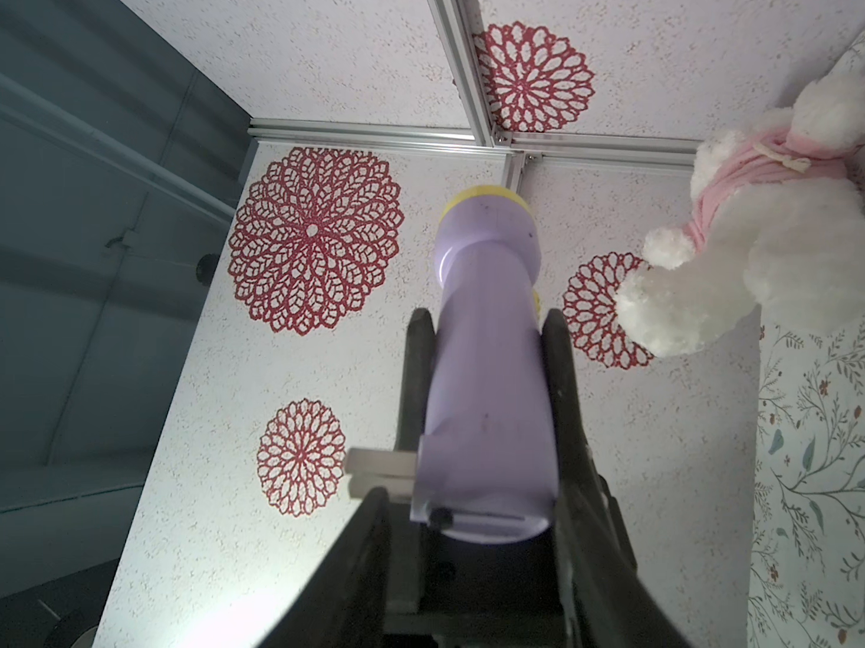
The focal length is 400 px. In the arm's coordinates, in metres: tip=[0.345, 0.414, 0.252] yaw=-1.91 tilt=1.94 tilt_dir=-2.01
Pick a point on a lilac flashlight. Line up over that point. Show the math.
Lilac flashlight: at (486, 407)
Spot straight below the gripper: (487, 517)
Offset right in the picture ≈ 0.007 m
Offset up in the picture ≈ -0.024 m (measured in the arm's xy plane; from this camera angle, the point appears above the landing spot)
Picture right, in the arm's axes = (cos(yaw), sin(yaw)) = (cos(-1.91), sin(-1.91)) = (-0.333, -0.943)
Picture up, in the arm's axes = (-sin(yaw), cos(yaw)) = (0.943, -0.333)
Move = offset right × picture right + offset up × picture up = 0.007 × (-0.333, -0.943) + (-0.024) × (0.943, -0.333) = (-0.025, 0.001) m
New position = tip + move = (0.345, 0.414) + (-0.025, 0.001) = (0.320, 0.415) m
Distance to move = √((-0.025)² + 0.001²) = 0.025 m
Already lined up (within 0.02 m)? 0.025 ≥ 0.02, so no
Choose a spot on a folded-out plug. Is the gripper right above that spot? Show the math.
Folded-out plug: at (379, 472)
Spot straight below the gripper: (487, 517)
Offset right in the picture ≈ -0.004 m
Offset up in the picture ≈ -0.008 m (measured in the arm's xy plane; from this camera angle, the point appears above the landing spot)
Picture right, in the arm's axes = (cos(yaw), sin(yaw)) = (cos(-1.91), sin(-1.91)) = (-0.333, -0.943)
Picture up, in the arm's axes = (-sin(yaw), cos(yaw)) = (0.943, -0.333)
Move = offset right × picture right + offset up × picture up = -0.004 × (-0.333, -0.943) + (-0.008) × (0.943, -0.333) = (-0.006, 0.006) m
New position = tip + move = (0.345, 0.414) + (-0.006, 0.006) = (0.339, 0.420) m
Distance to move = √((-0.006)² + 0.006²) = 0.008 m
Lined up (within 0.02 m)? 0.008 < 0.02, so yes
